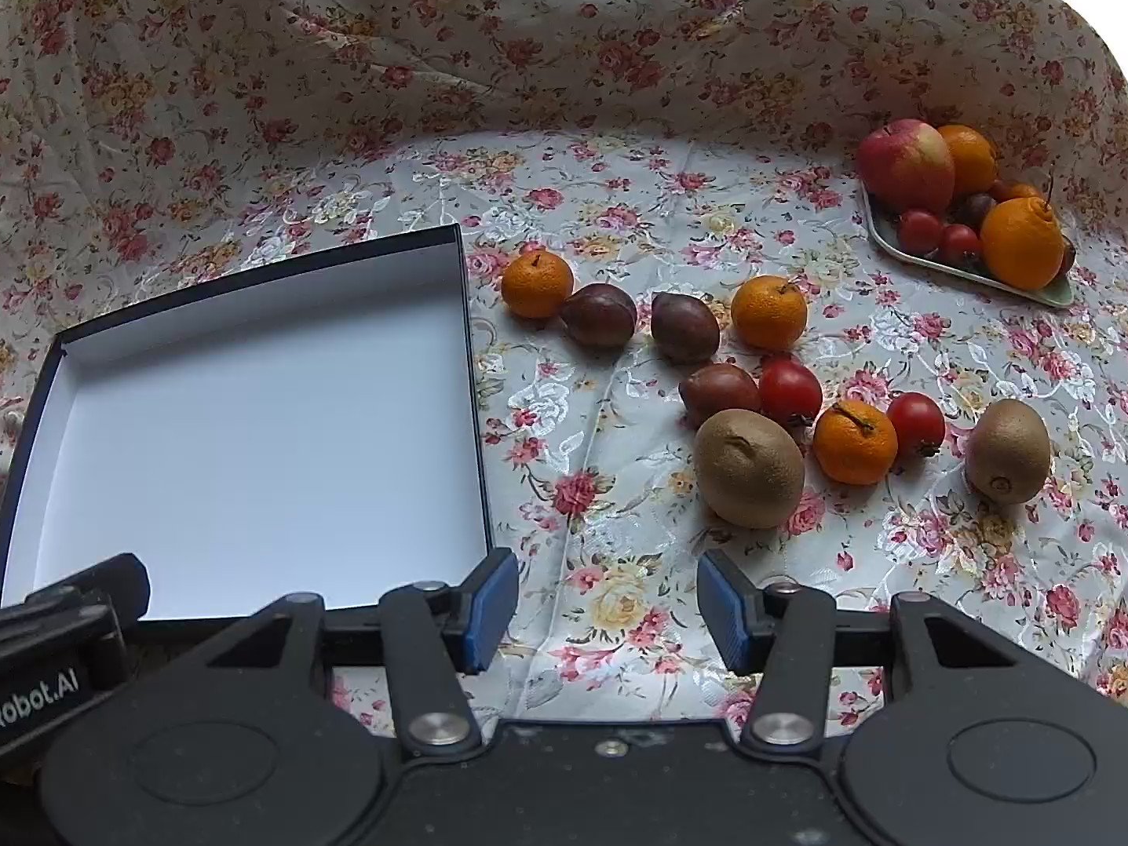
Q: How wide do my fingers need to spread to hold the large kiwi seen at 749,467?
A. 10 cm
B. 2 cm
C. 21 cm
D. 5 cm
A: D
Q: Not the pixel distance, the real one: how far is the floral cloth seen at 199,92 from the small tray seen at 1059,293?
A. 74 cm
B. 156 cm
C. 35 cm
D. 330 cm
A: A
